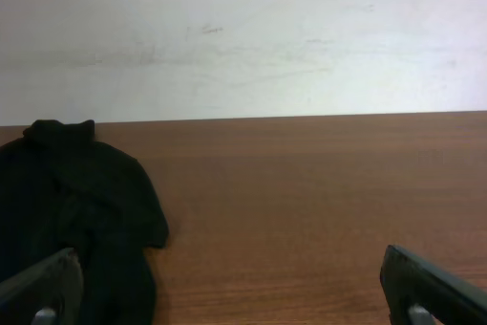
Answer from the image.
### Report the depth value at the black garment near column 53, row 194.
0.383 m

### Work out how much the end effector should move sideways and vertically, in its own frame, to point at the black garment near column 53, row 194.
0.223 m to the left and 0.142 m down

